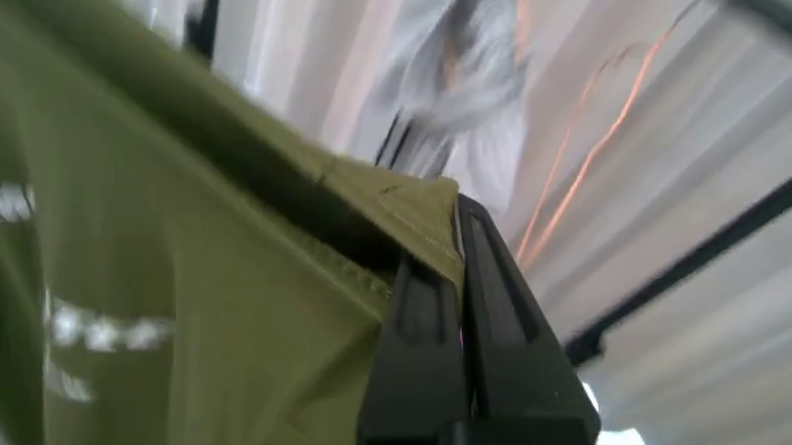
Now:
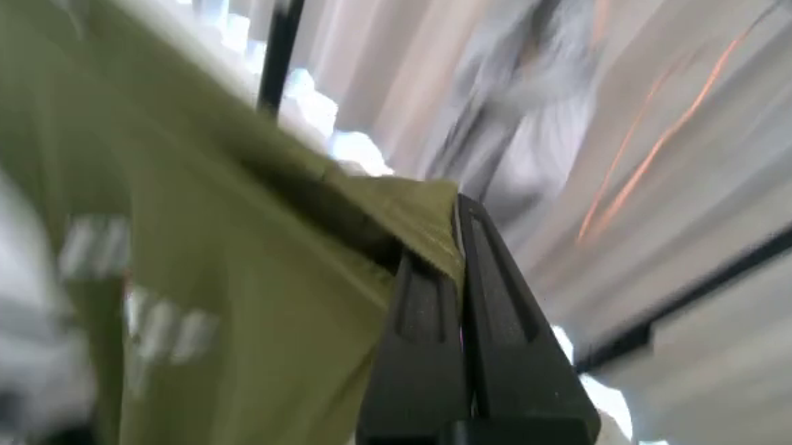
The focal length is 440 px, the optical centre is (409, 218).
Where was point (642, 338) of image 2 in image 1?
[592, 348]
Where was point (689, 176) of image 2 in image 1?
[630, 171]
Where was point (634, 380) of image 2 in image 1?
[596, 378]
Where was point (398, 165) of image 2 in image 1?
hidden
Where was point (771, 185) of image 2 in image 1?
[706, 175]
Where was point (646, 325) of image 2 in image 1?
[596, 333]
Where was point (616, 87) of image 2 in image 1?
[553, 86]
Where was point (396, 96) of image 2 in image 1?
[336, 107]
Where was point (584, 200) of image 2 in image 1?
[532, 201]
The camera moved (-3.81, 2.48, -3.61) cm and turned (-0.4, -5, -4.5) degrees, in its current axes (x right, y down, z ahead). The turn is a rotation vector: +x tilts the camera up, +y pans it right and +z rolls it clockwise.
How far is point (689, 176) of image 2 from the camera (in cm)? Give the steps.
Same point in image 1: (630, 171)
Lens distortion: small
With the camera's turn undone = (630, 171) rotated by (0.4, 5, 4.5) degrees = (684, 185)
Shift in y = 185 - 176 = 9 px, too small to triangulate
Depth by eye ~ 100.1 cm
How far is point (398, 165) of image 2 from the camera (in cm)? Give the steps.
Same point in image 1: hidden, so can't triangulate
Depth by eye ~ 159.4 cm
